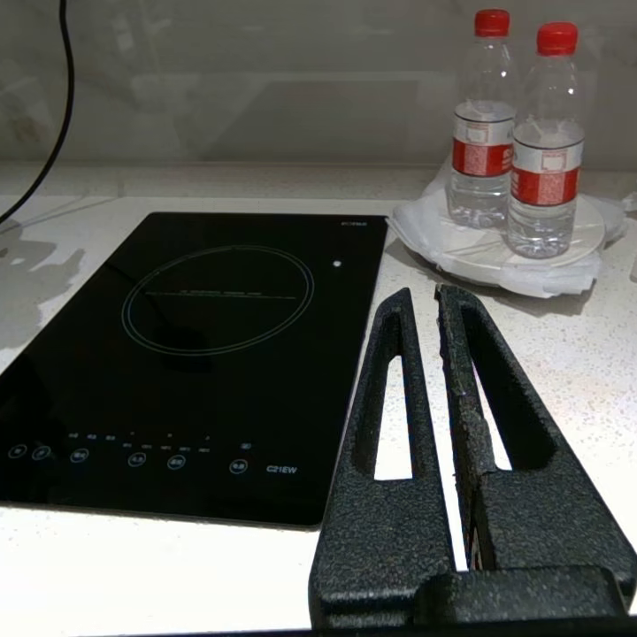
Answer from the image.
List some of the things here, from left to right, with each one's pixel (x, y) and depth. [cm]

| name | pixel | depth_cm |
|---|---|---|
| crumpled white tissue | [424, 225] | 56.5 |
| plastic water bottle | [478, 186] | 57.3 |
| white plate | [478, 256] | 55.4 |
| plastic water bottle | [548, 136] | 47.7 |

